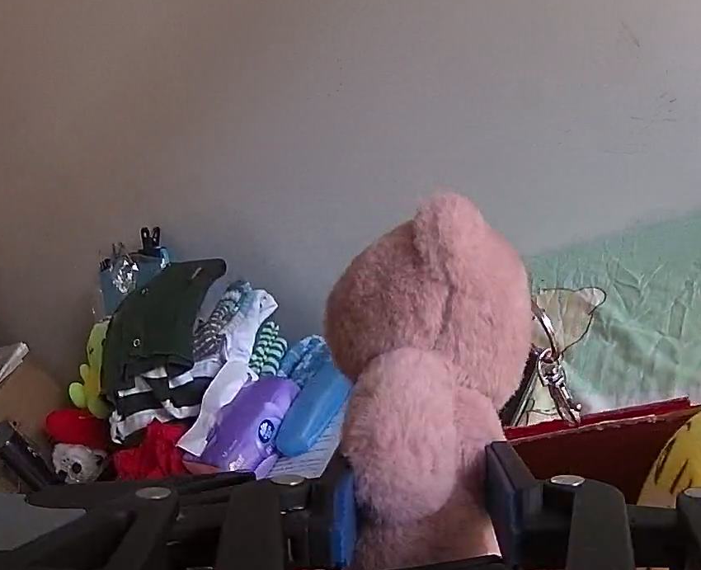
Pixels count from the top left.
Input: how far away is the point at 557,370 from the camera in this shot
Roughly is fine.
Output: About 55cm.
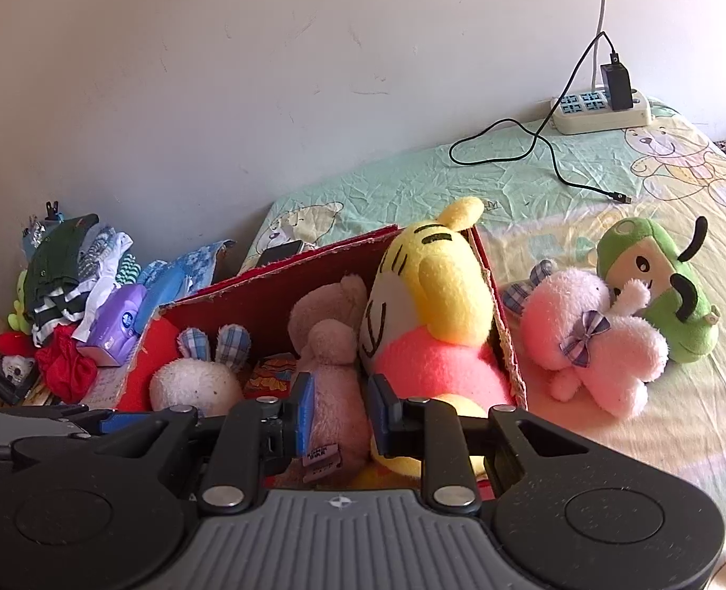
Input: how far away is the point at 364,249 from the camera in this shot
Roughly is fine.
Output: About 29cm.
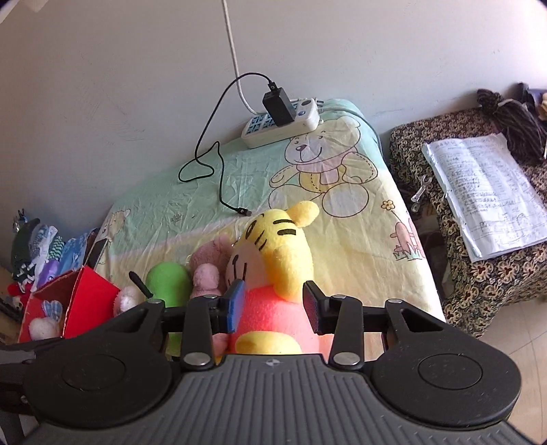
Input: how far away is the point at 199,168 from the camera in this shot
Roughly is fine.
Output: About 59cm.
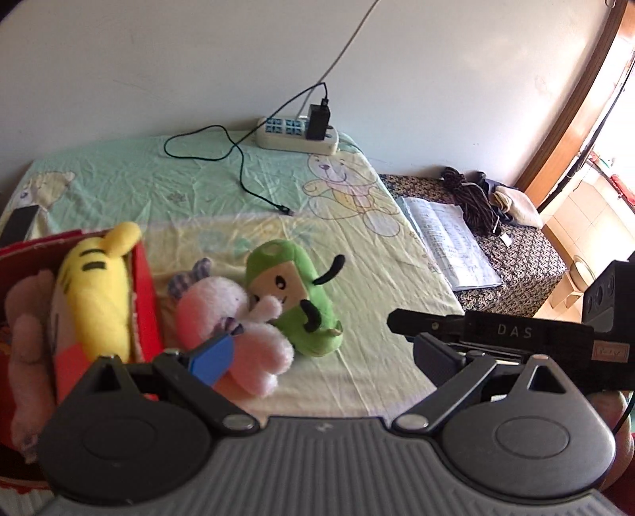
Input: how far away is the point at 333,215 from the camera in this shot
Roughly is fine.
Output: About 47cm.
